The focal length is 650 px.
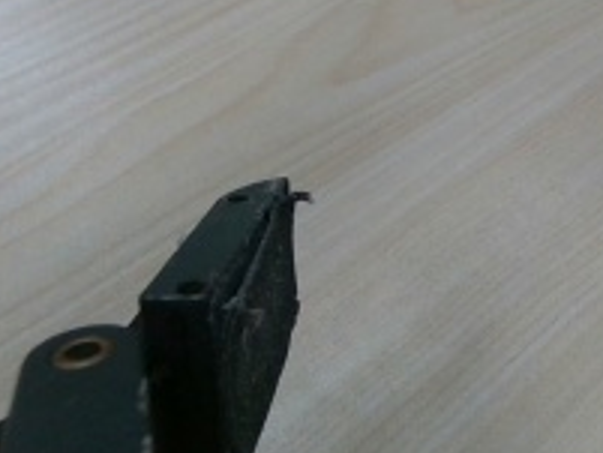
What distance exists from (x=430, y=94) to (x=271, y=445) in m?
0.115

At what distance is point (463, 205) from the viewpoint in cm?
18.0

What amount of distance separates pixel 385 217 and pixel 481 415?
2.30 inches

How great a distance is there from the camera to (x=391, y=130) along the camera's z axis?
19.6 cm

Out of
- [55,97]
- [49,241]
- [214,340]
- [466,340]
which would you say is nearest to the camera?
[214,340]

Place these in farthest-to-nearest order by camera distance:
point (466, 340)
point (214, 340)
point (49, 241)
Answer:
1. point (49, 241)
2. point (466, 340)
3. point (214, 340)

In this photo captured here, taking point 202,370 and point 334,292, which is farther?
point 334,292

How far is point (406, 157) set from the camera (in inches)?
7.49

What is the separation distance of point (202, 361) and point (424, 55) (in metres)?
0.167

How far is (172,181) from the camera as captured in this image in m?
0.191

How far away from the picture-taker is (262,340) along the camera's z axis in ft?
0.282

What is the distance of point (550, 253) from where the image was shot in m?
0.170

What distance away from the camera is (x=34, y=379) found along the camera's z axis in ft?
0.224

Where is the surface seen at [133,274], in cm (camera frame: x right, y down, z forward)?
(-4.1, 1.2, 17.6)

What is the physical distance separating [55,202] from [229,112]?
0.054 metres

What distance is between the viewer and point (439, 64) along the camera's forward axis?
210mm

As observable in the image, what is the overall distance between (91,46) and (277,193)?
6.00 inches

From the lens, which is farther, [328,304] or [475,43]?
[475,43]

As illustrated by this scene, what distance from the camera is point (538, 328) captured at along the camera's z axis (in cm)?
15.9

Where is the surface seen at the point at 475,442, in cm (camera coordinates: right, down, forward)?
(4.0, 4.9, 14.7)

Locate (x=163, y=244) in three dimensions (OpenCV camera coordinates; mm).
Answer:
(-35, 4, 180)

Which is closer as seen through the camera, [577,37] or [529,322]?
[529,322]

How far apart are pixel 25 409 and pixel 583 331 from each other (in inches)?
5.27
